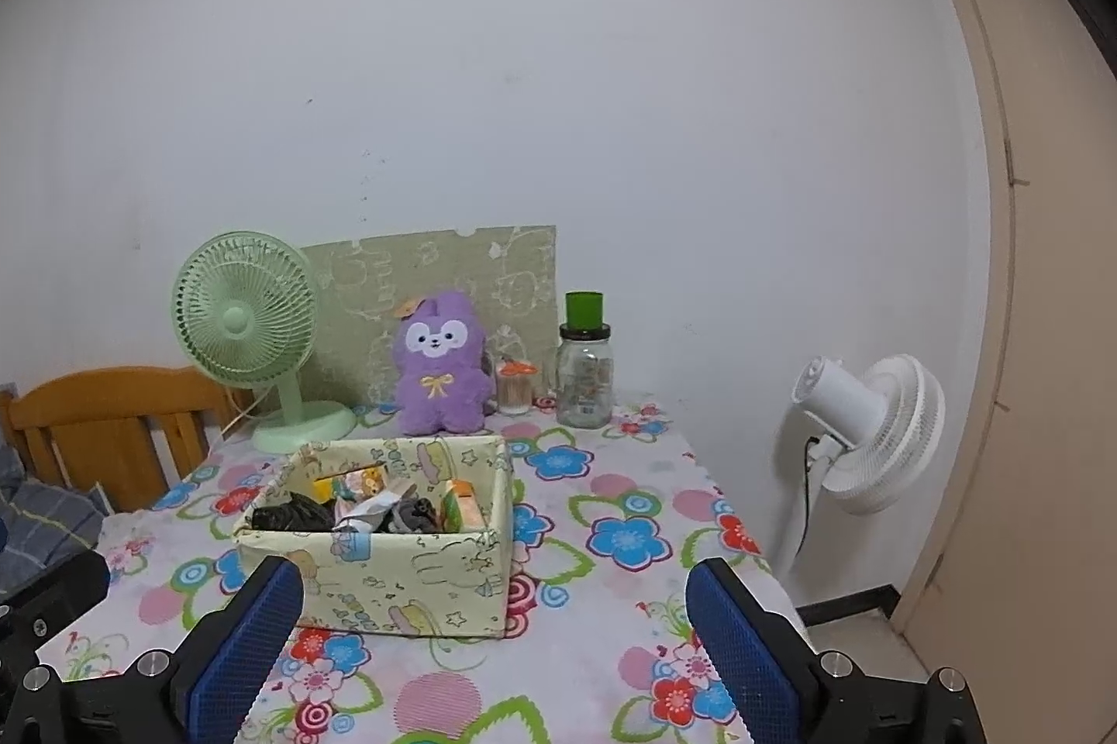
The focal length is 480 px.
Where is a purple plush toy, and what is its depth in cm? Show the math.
Position in the image: (438, 365)
Endpoints: (397, 364), (483, 361)
Size in the image = √((483 - 397)² + (364 - 361)²) = 86 px
Actual size ≈ 12.6 cm
Depth = focal length × actual size / size in the image = 480 × 12.6 / 86 = 70.3 cm
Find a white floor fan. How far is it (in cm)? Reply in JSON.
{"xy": [868, 430], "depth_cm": 59.5}
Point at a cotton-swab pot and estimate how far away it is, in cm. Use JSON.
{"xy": [518, 388], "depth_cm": 71.7}
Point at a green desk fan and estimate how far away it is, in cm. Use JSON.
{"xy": [249, 329], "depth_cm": 53.9}
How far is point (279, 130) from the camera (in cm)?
62.9
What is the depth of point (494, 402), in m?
0.76
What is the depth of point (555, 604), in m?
0.36
